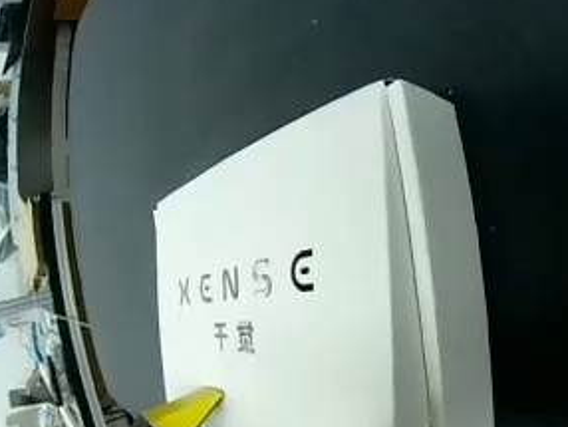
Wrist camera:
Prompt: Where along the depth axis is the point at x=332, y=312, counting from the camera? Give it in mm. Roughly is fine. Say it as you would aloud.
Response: one hundred forty-three millimetres

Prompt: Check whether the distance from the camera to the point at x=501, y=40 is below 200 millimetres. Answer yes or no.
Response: yes

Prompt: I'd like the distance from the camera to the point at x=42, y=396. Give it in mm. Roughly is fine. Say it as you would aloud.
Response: one thousand four hundred fifty-eight millimetres

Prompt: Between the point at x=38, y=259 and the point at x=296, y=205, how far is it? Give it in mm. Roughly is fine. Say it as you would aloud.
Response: one thousand three hundred forty-eight millimetres

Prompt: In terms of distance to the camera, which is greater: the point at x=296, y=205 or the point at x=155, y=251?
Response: the point at x=155, y=251

